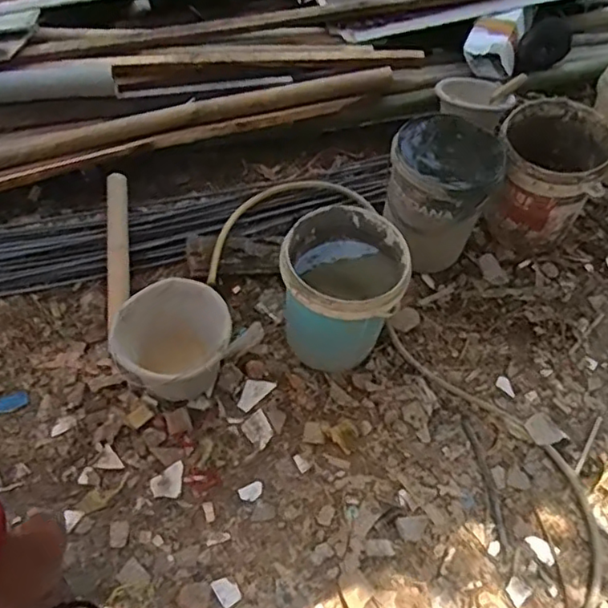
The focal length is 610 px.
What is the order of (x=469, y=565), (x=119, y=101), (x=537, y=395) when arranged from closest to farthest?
(x=469, y=565) → (x=537, y=395) → (x=119, y=101)

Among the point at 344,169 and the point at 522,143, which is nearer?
the point at 522,143

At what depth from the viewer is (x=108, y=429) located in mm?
1642

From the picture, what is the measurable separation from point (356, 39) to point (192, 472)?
5.159 feet

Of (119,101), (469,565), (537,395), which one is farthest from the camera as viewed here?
(119,101)

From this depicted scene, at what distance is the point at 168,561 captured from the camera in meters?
1.442

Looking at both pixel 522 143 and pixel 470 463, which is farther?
pixel 522 143

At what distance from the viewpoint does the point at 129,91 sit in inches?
79.47

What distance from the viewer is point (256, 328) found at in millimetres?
1815

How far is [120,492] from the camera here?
1.536m

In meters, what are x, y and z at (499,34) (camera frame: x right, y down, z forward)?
(0.676, -0.935, 2.107)

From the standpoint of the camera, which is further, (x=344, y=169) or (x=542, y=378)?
(x=344, y=169)

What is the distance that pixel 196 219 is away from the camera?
1.977 meters

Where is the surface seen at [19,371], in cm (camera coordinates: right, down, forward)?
(-81.2, 19.3, 173.7)

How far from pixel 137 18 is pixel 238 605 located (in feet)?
6.256

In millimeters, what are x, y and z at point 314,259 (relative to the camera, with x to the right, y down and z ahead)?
(29, -121, 1650)

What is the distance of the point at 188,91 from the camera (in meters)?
2.026

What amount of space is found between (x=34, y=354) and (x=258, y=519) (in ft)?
2.684

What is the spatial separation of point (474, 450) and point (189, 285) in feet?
2.882

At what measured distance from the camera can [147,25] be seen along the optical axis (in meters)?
2.139

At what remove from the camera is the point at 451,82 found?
2.118 metres

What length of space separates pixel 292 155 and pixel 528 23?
977 millimetres

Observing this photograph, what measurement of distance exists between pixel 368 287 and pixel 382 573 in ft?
2.322
